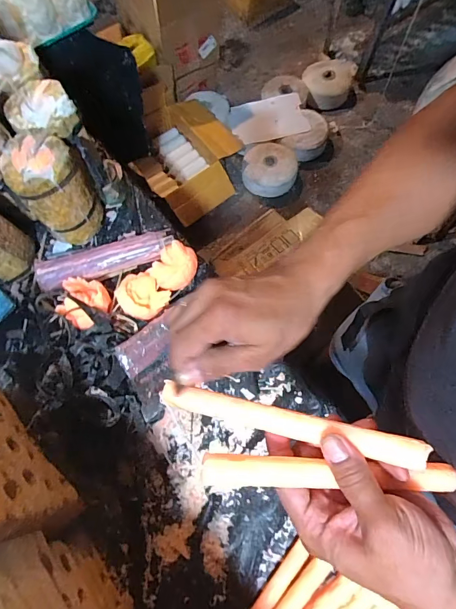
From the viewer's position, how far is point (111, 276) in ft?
1.937

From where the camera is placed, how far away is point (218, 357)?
0.291 metres

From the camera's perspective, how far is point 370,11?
4.688 feet

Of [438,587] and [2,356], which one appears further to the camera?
[2,356]

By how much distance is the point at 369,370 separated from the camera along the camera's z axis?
0.519 metres

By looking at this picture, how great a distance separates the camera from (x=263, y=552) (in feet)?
1.554

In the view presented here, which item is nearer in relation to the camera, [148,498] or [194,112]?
[148,498]

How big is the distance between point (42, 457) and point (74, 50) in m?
0.852

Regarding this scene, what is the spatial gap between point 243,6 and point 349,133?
0.779 m

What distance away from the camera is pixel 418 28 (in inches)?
70.34

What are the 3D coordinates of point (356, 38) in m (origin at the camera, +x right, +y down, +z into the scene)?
(0.601, -1.248, 1.743)

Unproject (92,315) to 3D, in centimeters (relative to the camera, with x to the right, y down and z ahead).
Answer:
(-18.7, 1.5, 51.0)

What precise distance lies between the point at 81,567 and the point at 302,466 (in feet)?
1.070

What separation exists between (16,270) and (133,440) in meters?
0.313

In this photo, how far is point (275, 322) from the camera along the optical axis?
0.281m

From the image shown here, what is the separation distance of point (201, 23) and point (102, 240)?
1107 millimetres

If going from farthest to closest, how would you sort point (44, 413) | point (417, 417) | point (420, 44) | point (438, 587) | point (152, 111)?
point (420, 44), point (152, 111), point (44, 413), point (417, 417), point (438, 587)

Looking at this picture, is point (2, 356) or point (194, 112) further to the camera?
point (194, 112)

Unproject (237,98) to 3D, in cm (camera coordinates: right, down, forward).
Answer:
(4.3, -90.2, 162.9)

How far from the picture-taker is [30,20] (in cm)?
76.6

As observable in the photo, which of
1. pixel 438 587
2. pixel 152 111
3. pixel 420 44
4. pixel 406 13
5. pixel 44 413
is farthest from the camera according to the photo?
pixel 420 44

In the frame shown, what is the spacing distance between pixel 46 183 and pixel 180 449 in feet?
1.309

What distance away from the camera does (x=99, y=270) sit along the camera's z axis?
0.574m
